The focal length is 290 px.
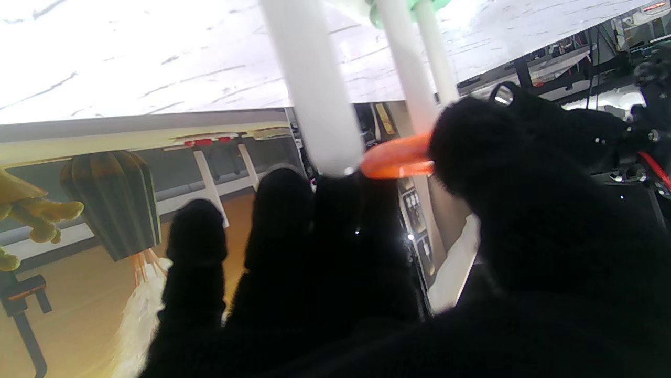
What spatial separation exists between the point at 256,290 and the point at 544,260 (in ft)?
0.263

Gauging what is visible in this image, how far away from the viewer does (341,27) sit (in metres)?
0.240

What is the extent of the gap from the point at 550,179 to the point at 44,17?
0.750 ft

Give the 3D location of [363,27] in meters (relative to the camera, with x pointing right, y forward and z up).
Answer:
(0.033, 0.252, 0.144)

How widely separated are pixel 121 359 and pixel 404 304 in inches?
23.59

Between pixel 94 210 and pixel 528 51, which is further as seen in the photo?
pixel 528 51

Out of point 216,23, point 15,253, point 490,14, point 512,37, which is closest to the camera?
point 216,23

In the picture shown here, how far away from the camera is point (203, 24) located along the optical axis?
7.57 inches

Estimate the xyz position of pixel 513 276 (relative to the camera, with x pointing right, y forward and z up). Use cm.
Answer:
(4.0, 6.0, -1.8)

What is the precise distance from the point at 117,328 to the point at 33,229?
8.17 inches

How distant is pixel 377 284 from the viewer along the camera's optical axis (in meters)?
0.105

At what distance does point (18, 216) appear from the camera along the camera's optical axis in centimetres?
41.8

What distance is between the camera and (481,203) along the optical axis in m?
0.068

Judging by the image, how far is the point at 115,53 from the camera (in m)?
0.196

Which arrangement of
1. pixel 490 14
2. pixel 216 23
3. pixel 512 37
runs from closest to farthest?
pixel 216 23 → pixel 490 14 → pixel 512 37

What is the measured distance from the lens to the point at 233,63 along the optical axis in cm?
25.9

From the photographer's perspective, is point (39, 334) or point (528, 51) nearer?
point (39, 334)

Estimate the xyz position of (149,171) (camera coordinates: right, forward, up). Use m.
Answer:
(-0.353, 0.571, 0.035)

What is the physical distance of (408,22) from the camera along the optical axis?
110 mm

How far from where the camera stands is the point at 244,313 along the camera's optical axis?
91 mm

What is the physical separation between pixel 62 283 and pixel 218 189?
12.77 inches

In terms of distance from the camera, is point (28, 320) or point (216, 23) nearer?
point (216, 23)

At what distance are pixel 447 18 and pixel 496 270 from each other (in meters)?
0.335
